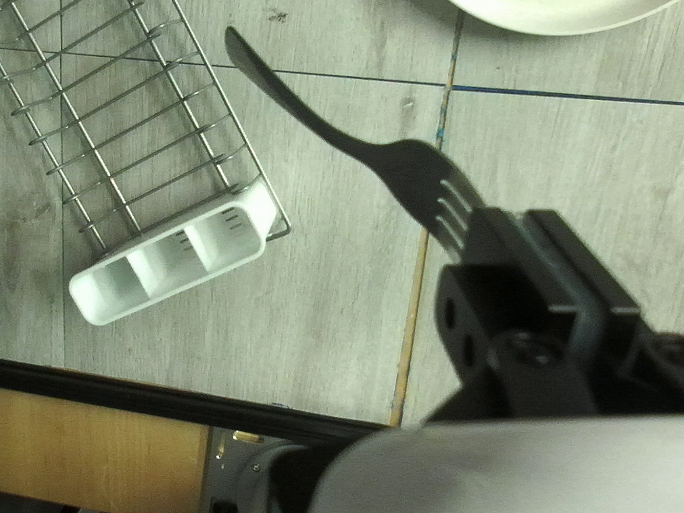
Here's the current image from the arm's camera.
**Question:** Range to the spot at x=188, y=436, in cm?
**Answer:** The distance between the lens and the spot at x=188, y=436 is 68.2 cm.

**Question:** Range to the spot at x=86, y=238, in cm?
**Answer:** The distance between the lens and the spot at x=86, y=238 is 62.2 cm.

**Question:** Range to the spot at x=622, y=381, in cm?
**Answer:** The distance between the lens and the spot at x=622, y=381 is 12.5 cm.

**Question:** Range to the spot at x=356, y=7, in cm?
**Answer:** The distance between the lens and the spot at x=356, y=7 is 55.1 cm.

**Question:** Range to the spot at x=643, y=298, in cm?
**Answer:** The distance between the lens and the spot at x=643, y=298 is 61.2 cm.

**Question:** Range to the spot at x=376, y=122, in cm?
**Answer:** The distance between the lens and the spot at x=376, y=122 is 57.8 cm.

